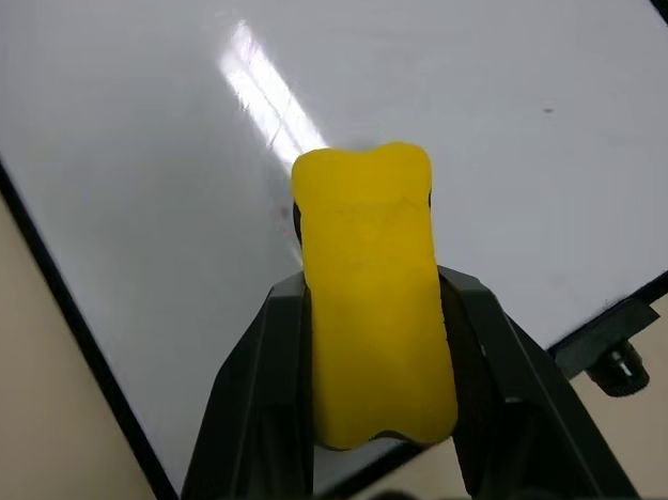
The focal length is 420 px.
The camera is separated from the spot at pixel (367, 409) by 0.07 metres.
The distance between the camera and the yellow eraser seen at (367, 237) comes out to 0.08 metres.
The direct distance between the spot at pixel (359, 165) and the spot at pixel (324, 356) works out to 0.04 metres.
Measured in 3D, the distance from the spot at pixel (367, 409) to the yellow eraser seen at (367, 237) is 0.03 metres.
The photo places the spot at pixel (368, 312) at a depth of 0.08 metres.
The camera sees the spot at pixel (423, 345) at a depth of 0.08 metres.
